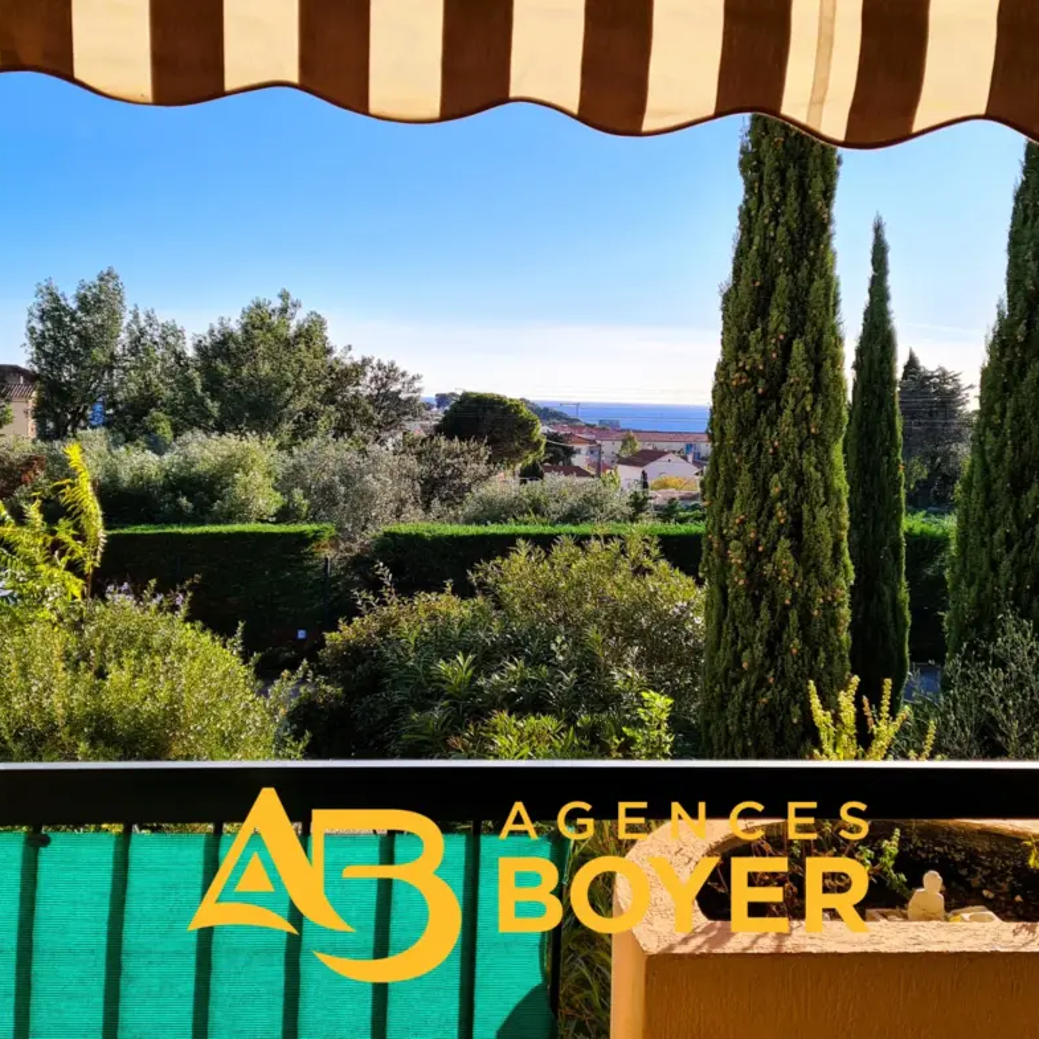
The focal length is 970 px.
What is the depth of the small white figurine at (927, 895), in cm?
185.3
